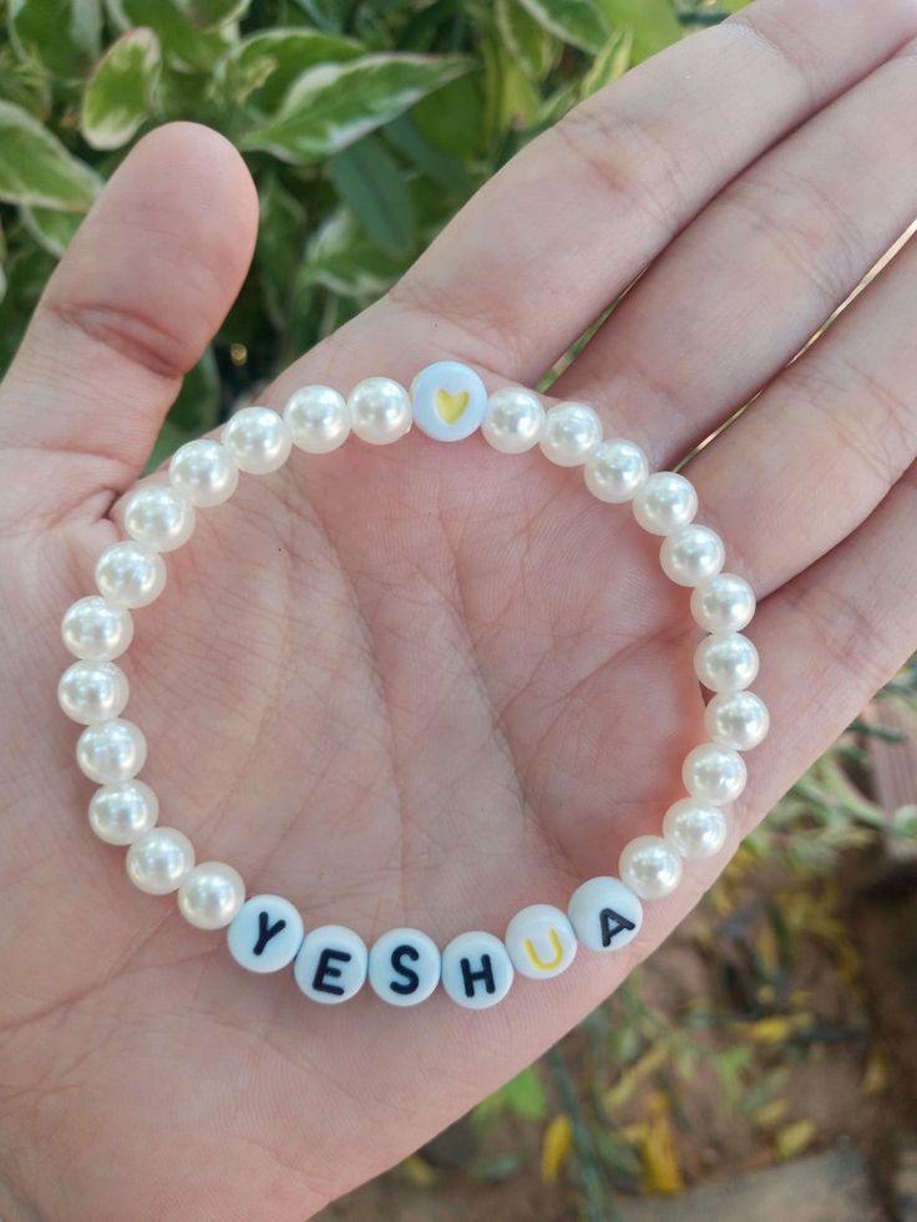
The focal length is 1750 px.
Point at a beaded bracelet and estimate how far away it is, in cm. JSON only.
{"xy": [408, 949], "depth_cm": 15.7}
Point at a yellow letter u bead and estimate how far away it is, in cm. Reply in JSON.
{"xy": [538, 942], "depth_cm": 15.9}
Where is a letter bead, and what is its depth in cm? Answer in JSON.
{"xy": [266, 934], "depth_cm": 15.6}
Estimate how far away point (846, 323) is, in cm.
16.6
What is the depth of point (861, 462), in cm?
16.4
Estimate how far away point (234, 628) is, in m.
0.162
